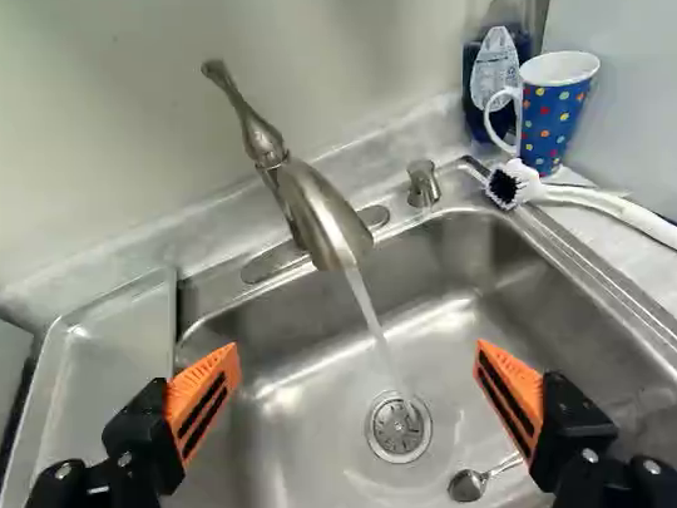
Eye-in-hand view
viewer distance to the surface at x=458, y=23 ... 44.2 centimeters.
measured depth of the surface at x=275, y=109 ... 45.2 centimeters.
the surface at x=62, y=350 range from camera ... 49.0 centimeters.
